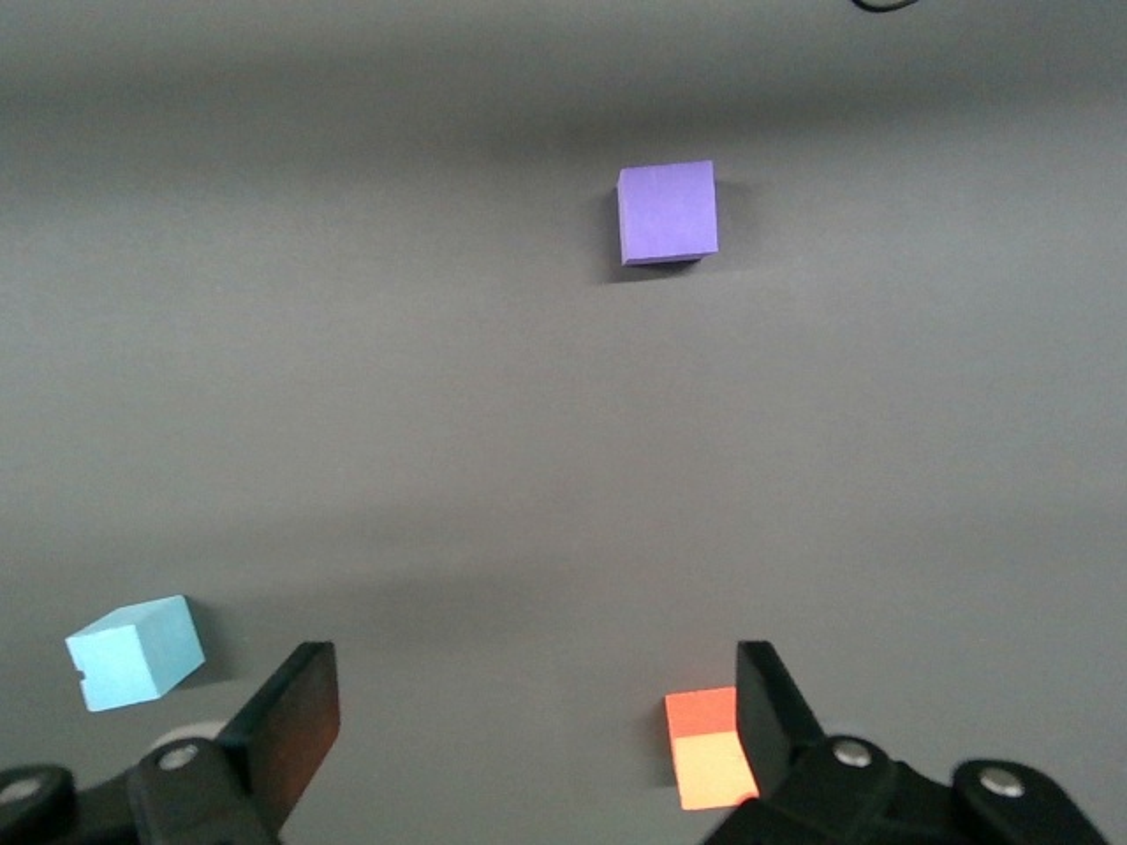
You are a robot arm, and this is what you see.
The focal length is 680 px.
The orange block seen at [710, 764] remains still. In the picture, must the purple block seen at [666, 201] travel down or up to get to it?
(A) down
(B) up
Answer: A
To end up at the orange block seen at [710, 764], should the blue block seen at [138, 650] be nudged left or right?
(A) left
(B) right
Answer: B
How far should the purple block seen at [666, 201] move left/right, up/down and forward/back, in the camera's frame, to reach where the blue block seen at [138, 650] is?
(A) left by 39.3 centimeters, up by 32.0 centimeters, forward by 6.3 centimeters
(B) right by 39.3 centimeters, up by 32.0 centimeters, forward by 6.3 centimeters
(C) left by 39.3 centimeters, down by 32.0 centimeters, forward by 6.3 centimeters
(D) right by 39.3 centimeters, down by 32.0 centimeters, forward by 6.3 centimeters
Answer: C
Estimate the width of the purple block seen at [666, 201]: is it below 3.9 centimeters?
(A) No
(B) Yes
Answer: A
